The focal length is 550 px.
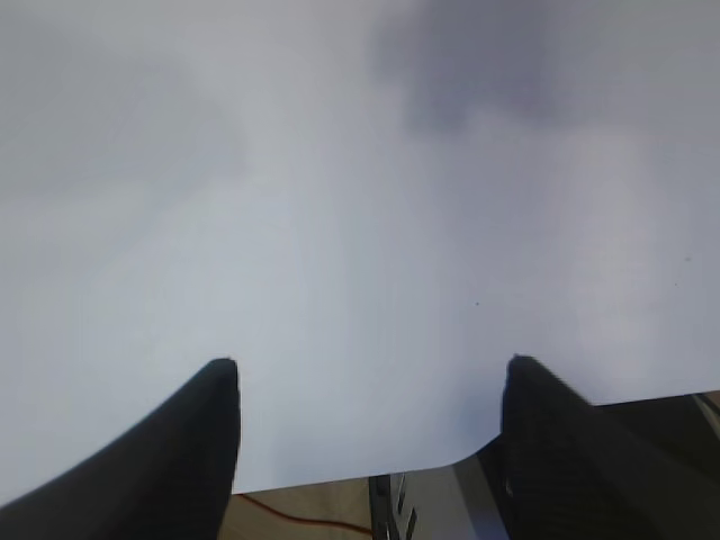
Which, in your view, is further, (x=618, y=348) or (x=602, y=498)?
(x=618, y=348)

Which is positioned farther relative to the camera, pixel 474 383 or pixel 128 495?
pixel 474 383

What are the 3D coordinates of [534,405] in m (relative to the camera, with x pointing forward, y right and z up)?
(0.099, 0.031, -0.027)

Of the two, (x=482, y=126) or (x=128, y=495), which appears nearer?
(x=128, y=495)

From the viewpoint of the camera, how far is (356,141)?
0.859ft

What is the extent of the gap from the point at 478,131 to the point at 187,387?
0.657 feet

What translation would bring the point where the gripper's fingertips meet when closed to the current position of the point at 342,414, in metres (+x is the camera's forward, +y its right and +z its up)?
(0.171, -0.011, -0.054)

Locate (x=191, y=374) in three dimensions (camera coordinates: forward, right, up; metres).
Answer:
(0.284, -0.086, -0.063)

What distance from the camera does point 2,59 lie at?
0.248m

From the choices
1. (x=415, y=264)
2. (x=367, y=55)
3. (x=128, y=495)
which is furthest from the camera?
(x=415, y=264)

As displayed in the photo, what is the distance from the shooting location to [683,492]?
0.070 metres

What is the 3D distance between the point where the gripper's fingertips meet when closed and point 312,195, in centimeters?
15.9

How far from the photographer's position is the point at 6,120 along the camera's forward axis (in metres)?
0.254

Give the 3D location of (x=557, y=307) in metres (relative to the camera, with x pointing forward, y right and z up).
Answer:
(0.283, 0.101, -0.029)

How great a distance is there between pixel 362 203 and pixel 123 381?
152 millimetres

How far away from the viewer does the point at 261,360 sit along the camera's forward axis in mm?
283

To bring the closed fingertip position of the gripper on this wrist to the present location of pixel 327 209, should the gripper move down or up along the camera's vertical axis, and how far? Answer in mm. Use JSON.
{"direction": "up", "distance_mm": 52}

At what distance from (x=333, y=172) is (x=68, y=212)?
127 millimetres

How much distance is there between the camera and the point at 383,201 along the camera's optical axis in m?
0.268

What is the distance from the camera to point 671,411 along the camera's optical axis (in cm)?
30.5

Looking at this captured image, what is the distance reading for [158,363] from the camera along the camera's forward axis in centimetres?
28.2

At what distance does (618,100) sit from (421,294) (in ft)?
0.428

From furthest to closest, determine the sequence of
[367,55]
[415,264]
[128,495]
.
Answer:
[415,264] → [367,55] → [128,495]

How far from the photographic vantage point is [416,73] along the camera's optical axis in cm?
25.6

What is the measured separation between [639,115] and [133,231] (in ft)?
0.811

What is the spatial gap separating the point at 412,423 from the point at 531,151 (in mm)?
152

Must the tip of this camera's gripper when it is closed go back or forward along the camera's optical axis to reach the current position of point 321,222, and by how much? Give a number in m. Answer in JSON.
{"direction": "forward", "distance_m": 0.149}
